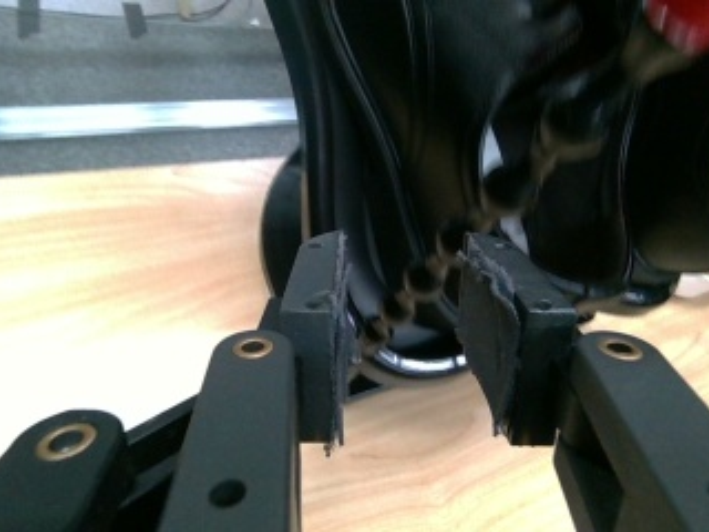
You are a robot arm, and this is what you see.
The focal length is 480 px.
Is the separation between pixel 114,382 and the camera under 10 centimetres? no
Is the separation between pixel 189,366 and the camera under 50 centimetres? yes
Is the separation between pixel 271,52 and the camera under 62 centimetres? no
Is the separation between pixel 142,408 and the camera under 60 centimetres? yes
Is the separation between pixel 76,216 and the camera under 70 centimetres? yes
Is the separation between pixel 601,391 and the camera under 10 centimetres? yes
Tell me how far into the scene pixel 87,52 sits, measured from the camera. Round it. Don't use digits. one hundred twenty-five centimetres
